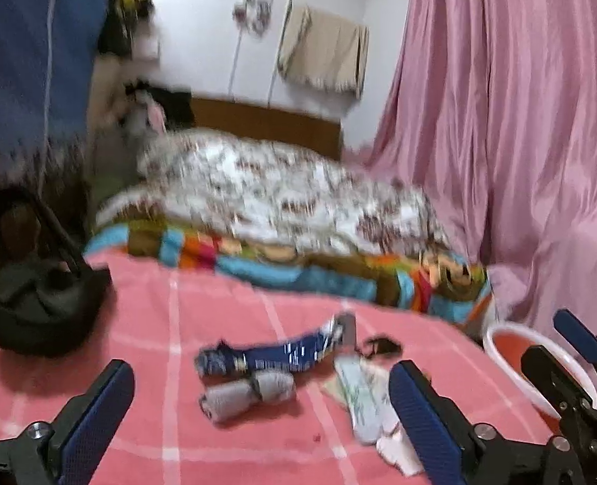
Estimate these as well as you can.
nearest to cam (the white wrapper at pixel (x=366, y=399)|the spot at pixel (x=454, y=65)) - The white wrapper at pixel (x=366, y=399).
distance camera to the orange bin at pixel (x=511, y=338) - 52 centimetres.
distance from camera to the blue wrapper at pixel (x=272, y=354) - 24 centimetres.
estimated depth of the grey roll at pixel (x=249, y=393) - 18 centimetres.
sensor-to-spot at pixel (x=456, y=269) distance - 88 centimetres.
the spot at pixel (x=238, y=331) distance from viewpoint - 28 centimetres.
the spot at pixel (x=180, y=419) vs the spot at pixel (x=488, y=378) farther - The spot at pixel (x=488, y=378).
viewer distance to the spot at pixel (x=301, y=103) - 258 centimetres.
